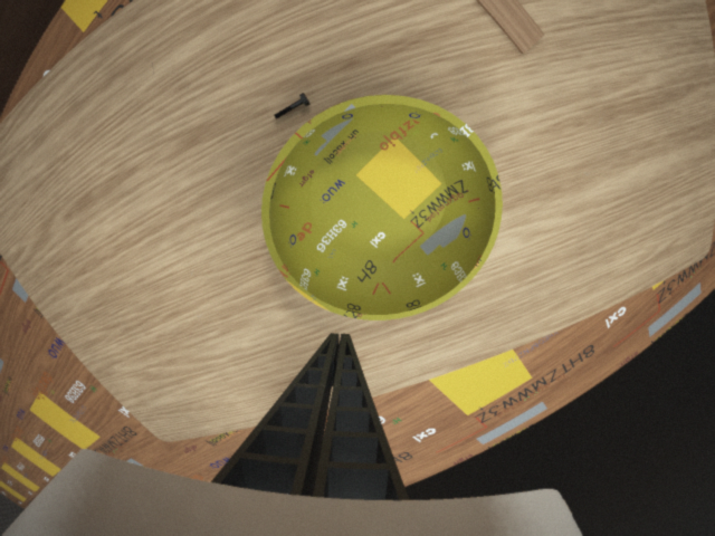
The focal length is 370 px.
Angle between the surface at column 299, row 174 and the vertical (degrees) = 46°
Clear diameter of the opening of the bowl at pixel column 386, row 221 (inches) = 4 inches
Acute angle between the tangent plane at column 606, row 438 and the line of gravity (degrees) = 0°
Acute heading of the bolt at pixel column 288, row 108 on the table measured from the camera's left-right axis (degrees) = 28°
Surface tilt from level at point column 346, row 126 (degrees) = 43°
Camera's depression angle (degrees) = 60°
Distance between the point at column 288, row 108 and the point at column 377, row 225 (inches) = 3 inches
